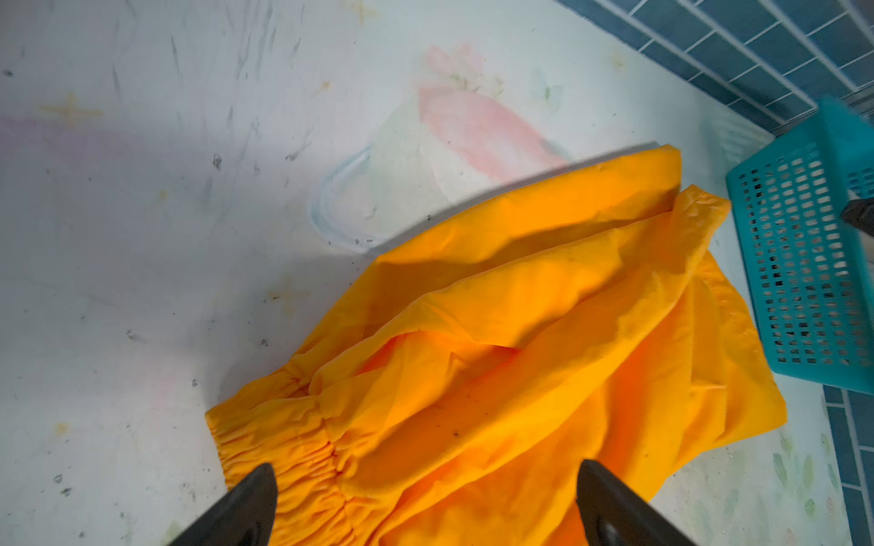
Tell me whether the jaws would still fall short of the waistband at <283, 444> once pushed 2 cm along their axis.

Yes

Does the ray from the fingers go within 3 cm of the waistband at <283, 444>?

No

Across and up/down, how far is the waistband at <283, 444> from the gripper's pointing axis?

Left 6.5 cm; down 3.4 cm

